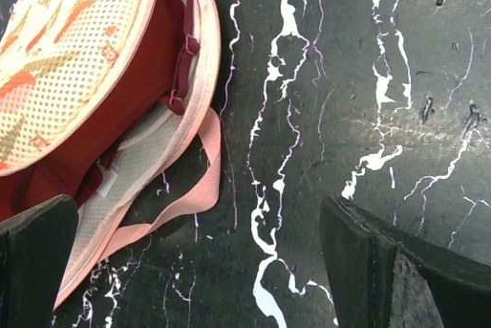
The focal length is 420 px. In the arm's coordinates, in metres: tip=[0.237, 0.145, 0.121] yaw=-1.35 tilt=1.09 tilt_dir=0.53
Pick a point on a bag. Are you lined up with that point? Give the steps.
Bag: at (53, 48)
Going straight down, the gripper lands at: (292, 206)
Offset right in the image ≈ -0.094 m
Offset up in the image ≈ 0.082 m
Image right, in the arm's axes = (cos(yaw), sin(yaw)) = (cos(-1.35), sin(-1.35)) = (0.219, -0.976)
Image up, in the arm's axes = (-sin(yaw), cos(yaw)) = (0.976, 0.219)
Move = offset right × image right + offset up × image up = -0.094 × (0.219, -0.976) + 0.082 × (0.976, 0.219) = (0.059, 0.110) m
New position = tip + move = (0.237, 0.145) + (0.059, 0.110) = (0.296, 0.255) m
Length of the move = √(0.059² + 0.110²) = 0.125 m
Lined up (within 0.02 m)? 0.125 ≥ 0.02, so no
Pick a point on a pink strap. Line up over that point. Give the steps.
Pink strap: at (189, 198)
Going straight down, the gripper lands at: (292, 206)
Offset right in the image ≈ -0.070 m
Offset up in the image ≈ 0.006 m
Image right, in the arm's axes = (cos(yaw), sin(yaw)) = (cos(-1.35), sin(-1.35)) = (0.219, -0.976)
Image up, in the arm's axes = (-sin(yaw), cos(yaw)) = (0.976, 0.219)
Move = offset right × image right + offset up × image up = -0.070 × (0.219, -0.976) + 0.006 × (0.976, 0.219) = (-0.009, 0.070) m
New position = tip + move = (0.237, 0.145) + (-0.009, 0.070) = (0.228, 0.215) m
Length of the move = √((-0.009)² + 0.070²) = 0.071 m
Already lined up (within 0.02 m)? 0.071 ≥ 0.02, so no
